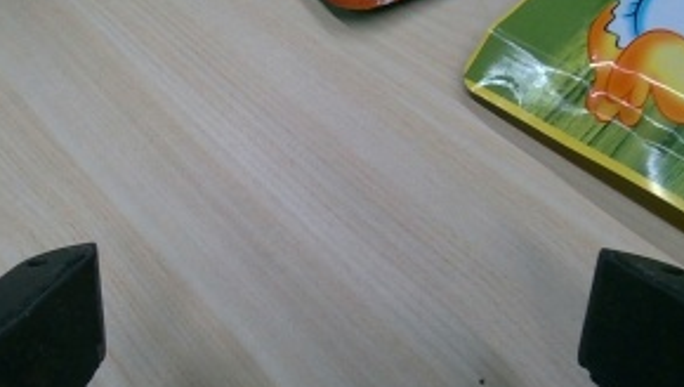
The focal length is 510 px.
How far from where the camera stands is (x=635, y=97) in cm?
14.4

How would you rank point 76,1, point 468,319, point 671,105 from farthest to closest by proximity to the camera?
1. point 76,1
2. point 671,105
3. point 468,319

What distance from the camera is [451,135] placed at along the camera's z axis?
0.485 feet

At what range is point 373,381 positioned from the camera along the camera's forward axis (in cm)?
11.1

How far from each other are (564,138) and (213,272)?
0.324 ft

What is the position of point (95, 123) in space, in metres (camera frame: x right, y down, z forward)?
(-0.071, -0.020, 0.142)

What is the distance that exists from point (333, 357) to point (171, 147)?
0.238 feet

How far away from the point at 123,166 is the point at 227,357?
61 millimetres

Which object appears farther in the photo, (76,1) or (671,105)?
(76,1)

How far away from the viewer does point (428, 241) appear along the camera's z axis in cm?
13.0

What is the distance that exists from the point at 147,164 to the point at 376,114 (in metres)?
0.066

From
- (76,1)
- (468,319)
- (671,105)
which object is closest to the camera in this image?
(468,319)

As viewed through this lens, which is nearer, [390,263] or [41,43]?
[390,263]

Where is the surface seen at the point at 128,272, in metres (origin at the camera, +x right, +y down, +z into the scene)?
(-0.052, 0.019, 0.119)

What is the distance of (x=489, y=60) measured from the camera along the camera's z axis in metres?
0.154

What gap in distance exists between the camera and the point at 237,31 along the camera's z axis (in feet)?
0.541

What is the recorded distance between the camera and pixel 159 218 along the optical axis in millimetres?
128

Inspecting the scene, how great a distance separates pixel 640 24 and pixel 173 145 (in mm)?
132

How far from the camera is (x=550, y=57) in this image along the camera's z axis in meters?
0.153

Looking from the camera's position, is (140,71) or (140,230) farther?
(140,71)

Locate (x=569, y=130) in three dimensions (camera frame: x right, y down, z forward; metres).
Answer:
(0.060, -0.016, 0.144)

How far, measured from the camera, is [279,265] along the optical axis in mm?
123

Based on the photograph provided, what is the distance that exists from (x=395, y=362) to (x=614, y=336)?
0.045 m
